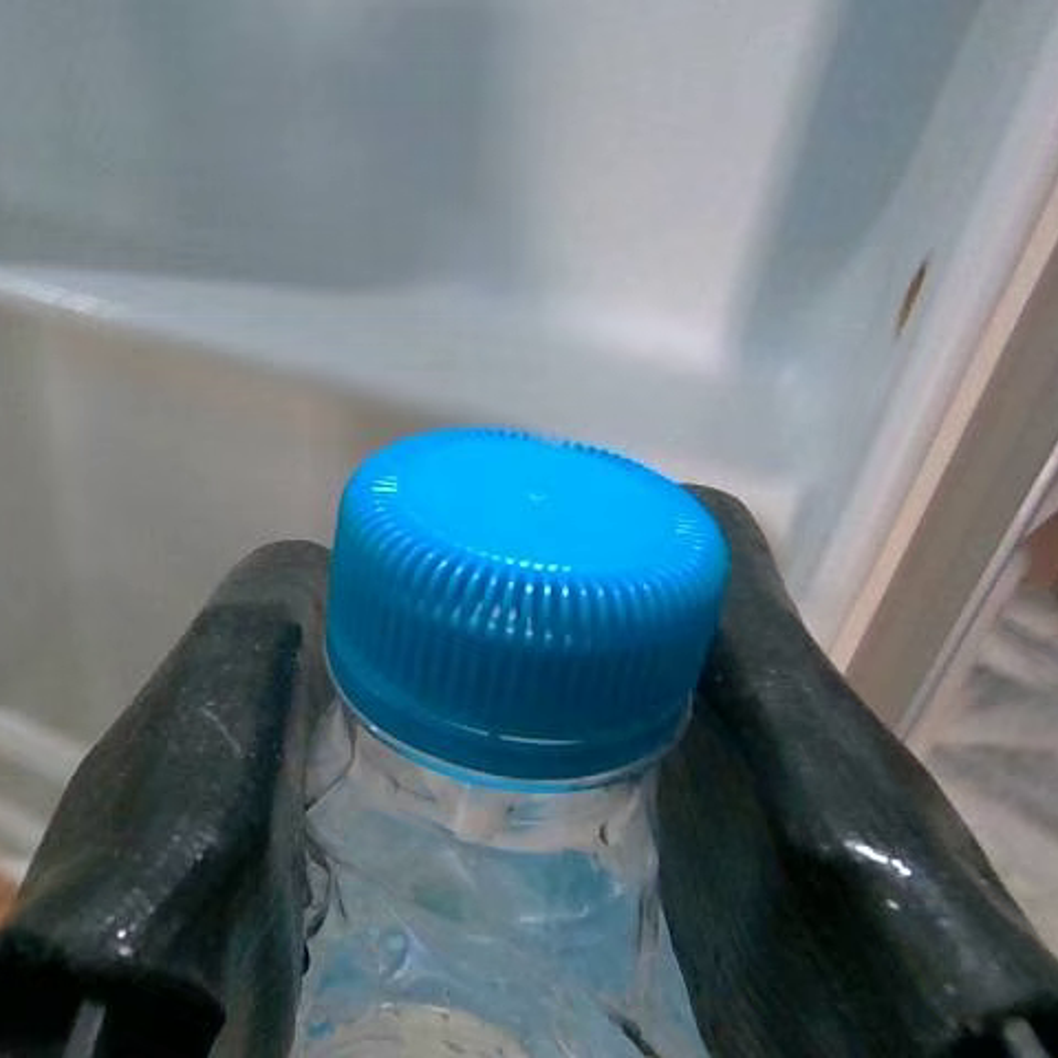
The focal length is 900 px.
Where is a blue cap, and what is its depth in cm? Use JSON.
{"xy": [530, 583], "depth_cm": 6.0}
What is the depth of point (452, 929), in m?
0.077
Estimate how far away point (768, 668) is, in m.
0.066
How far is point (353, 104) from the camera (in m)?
0.264
